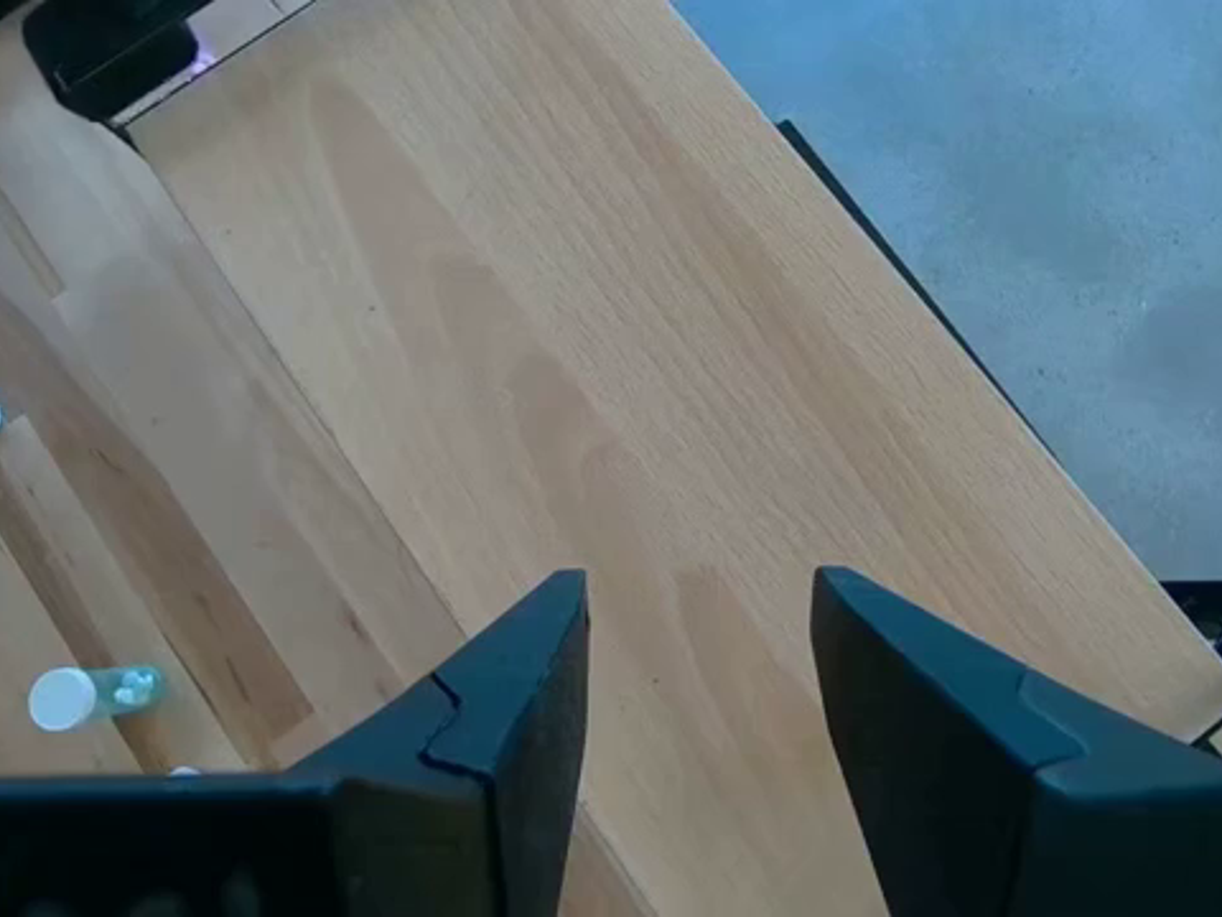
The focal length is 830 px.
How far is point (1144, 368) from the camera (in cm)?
128.4
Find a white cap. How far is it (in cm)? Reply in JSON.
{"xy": [62, 691], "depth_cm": 36.4}
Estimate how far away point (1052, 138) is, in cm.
135.5
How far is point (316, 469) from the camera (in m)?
0.438
